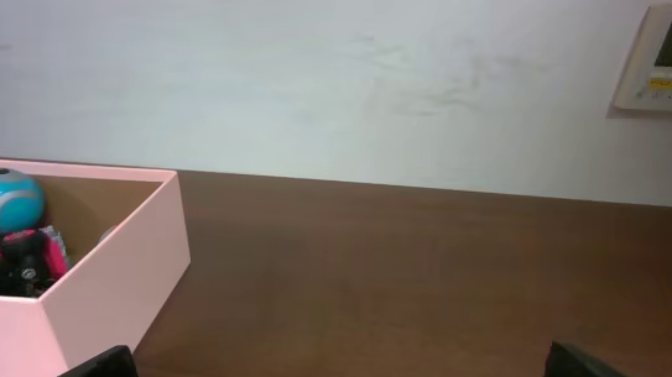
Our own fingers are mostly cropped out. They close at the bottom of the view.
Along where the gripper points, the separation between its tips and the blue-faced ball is 24.4 cm.
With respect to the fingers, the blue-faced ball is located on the left.
